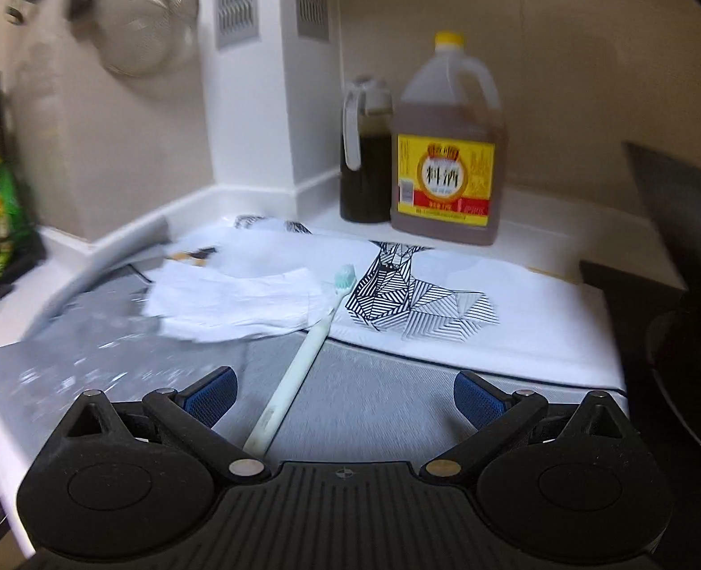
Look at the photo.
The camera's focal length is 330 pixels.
Question: Please determine whether the cooking-wine jug at (x=447, y=146) is closer to the camera than the toothbrush at (x=305, y=351).
A: Yes
B: No
Answer: B

Question: Who's closer to the camera, the dark bottle at (x=366, y=159) or the white paper at (x=242, y=306)?
A: the dark bottle
B: the white paper
Answer: B

Question: The spot at (x=109, y=297) and the spot at (x=306, y=435): which of them is farther from the lens?
A: the spot at (x=109, y=297)
B: the spot at (x=306, y=435)
Answer: A

Question: Estimate how far from the lens the patterned white sheet at (x=438, y=314) is.
A: 250 mm
B: 164 mm
Answer: A

Question: Is the spot at (x=543, y=280) less than 590 mm out from the lens?
A: Yes
B: No
Answer: A

